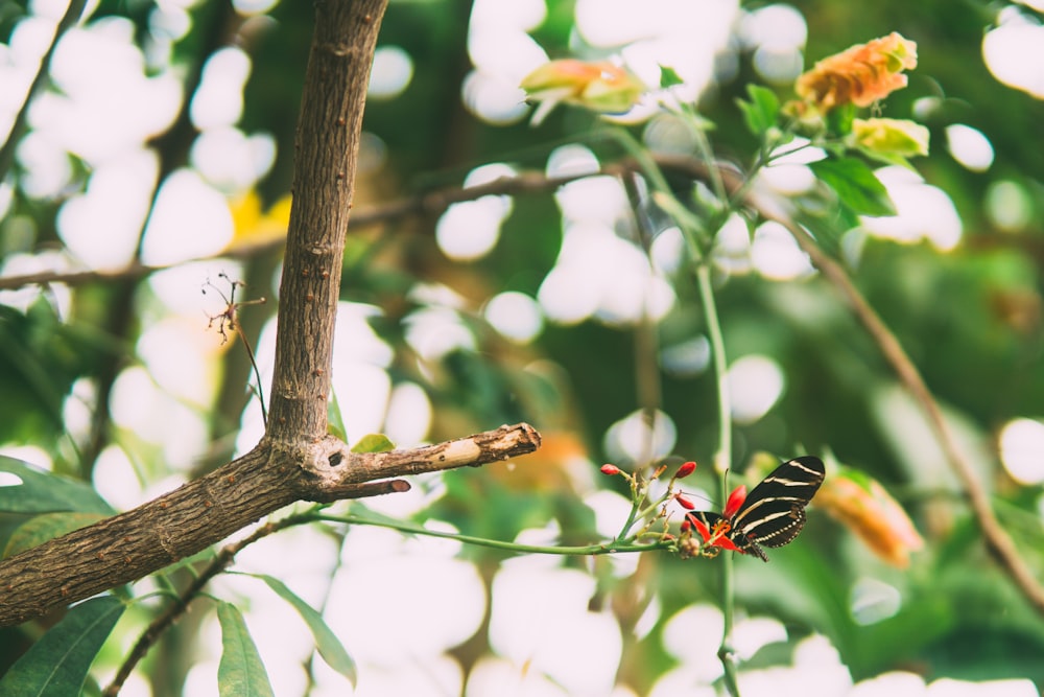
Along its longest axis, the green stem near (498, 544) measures 12 cm.
